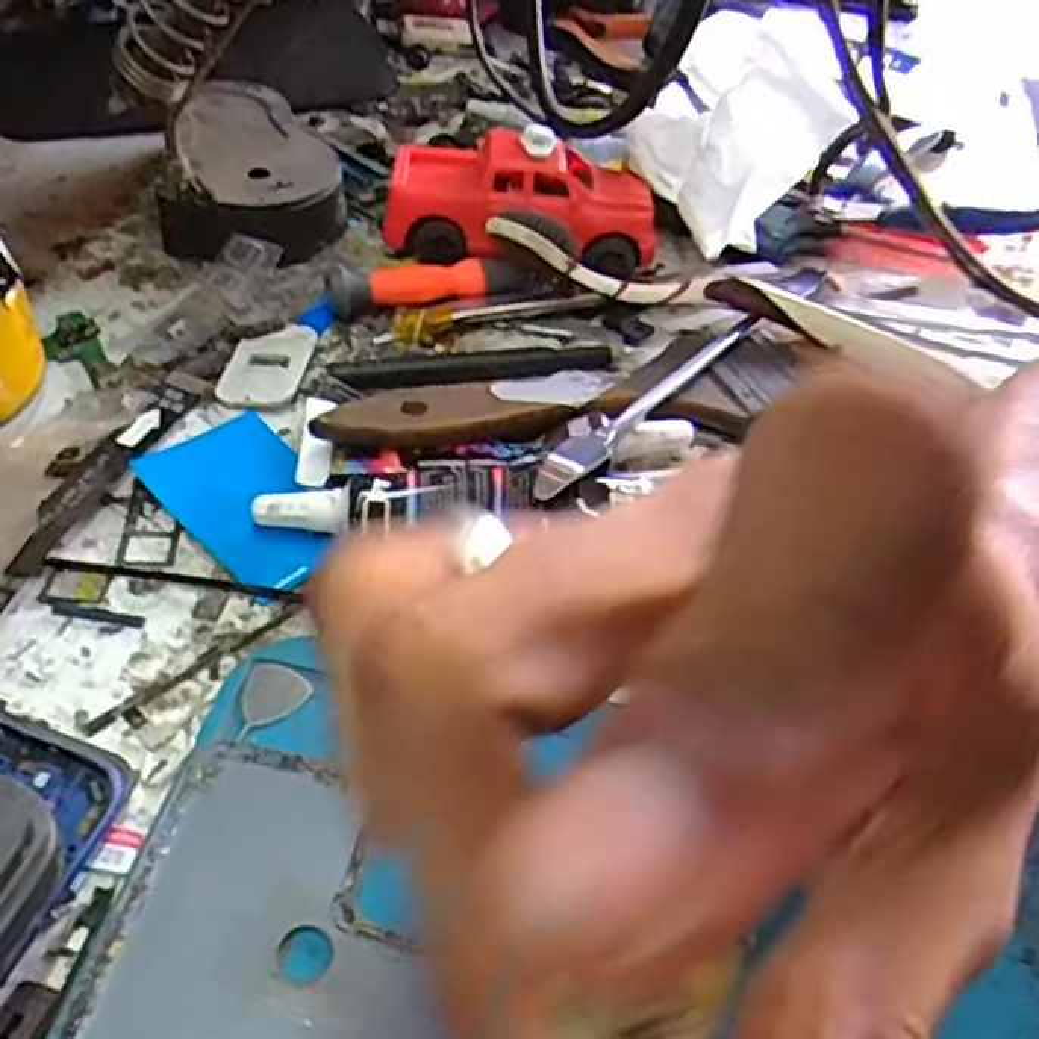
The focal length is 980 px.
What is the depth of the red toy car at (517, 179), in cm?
34.5
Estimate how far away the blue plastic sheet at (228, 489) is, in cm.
26.2
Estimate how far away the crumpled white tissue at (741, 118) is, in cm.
34.7
